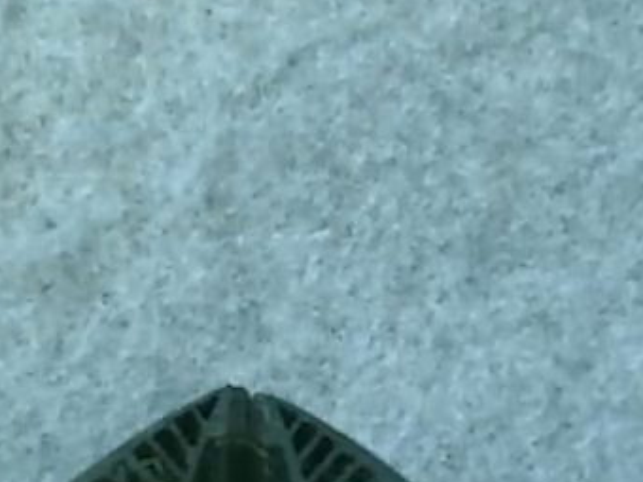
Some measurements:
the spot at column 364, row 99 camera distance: 14.9 centimetres
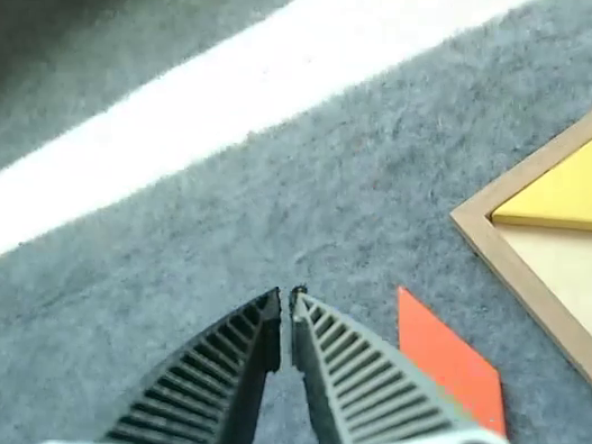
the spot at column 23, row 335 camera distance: 27.0 centimetres
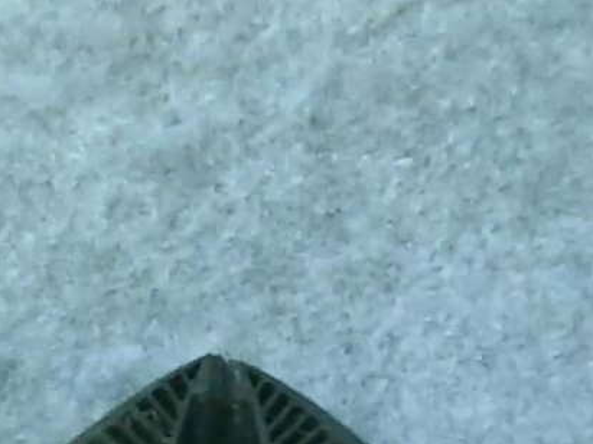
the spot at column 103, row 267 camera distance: 13.7 centimetres
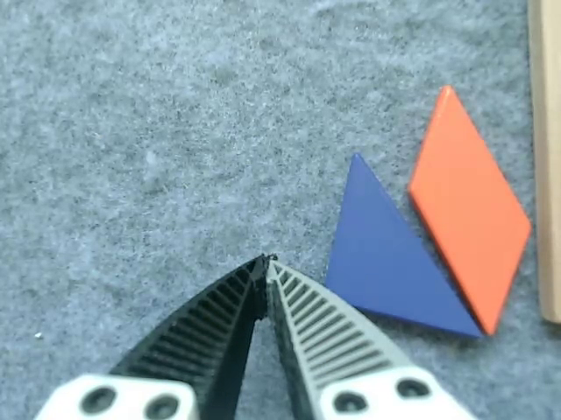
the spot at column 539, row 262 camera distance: 11.7 centimetres
